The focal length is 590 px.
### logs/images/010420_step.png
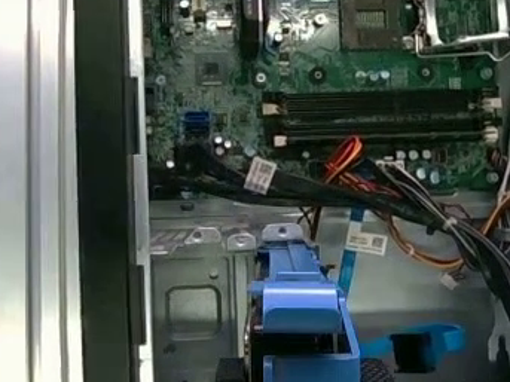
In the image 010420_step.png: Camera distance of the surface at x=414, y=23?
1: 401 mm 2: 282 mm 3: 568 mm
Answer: 1
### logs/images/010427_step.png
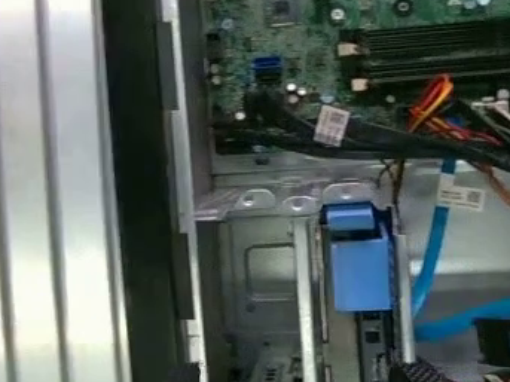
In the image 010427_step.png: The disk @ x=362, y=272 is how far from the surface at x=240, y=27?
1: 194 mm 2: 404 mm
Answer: 1
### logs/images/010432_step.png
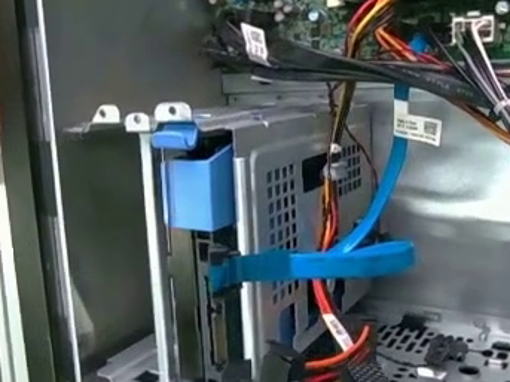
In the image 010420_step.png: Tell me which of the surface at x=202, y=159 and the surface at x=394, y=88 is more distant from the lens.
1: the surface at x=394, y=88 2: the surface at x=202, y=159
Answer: 1
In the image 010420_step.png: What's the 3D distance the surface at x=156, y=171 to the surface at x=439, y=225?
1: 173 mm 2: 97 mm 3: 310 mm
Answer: 1
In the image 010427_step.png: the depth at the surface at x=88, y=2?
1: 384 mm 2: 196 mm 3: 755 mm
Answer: 1
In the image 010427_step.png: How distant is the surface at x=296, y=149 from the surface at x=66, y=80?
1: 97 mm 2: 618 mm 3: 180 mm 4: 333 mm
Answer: 3
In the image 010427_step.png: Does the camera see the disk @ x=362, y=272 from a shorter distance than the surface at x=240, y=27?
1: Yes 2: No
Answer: 1
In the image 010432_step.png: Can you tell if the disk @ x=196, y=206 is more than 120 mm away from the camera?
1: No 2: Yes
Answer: 2
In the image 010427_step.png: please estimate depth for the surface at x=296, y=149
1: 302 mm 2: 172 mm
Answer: 1
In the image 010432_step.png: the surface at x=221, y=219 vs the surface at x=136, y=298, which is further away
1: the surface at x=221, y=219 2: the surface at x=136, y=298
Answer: 2
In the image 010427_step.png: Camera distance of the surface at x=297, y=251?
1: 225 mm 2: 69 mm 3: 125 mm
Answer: 1
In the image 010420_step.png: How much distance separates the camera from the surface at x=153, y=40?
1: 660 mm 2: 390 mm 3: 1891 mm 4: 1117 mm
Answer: 2
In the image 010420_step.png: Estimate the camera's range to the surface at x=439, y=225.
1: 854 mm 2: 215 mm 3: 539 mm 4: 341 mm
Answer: 4
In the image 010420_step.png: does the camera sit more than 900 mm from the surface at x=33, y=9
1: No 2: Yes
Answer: 1
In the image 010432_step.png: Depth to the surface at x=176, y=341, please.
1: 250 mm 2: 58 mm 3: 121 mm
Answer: 1
